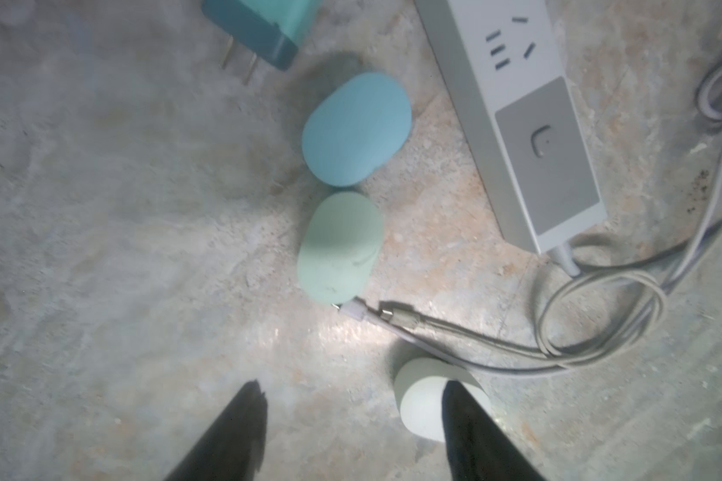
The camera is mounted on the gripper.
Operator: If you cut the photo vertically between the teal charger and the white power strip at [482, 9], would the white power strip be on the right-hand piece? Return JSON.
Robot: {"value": "yes"}
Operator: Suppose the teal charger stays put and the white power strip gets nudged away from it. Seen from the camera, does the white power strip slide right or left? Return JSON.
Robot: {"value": "right"}
